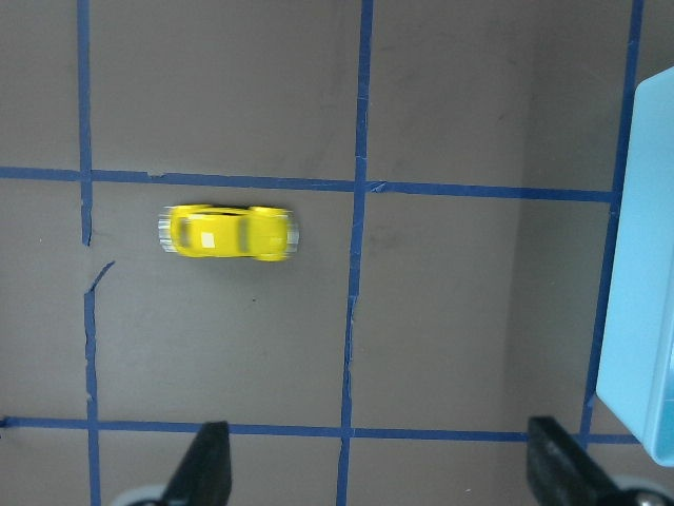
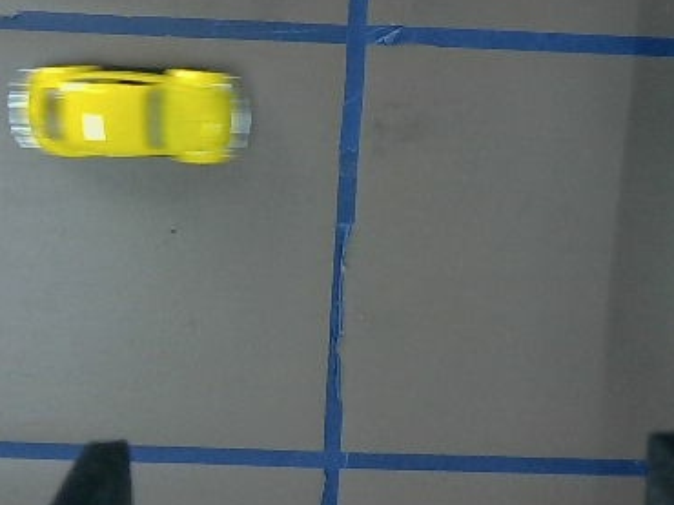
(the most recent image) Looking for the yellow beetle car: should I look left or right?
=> Left.
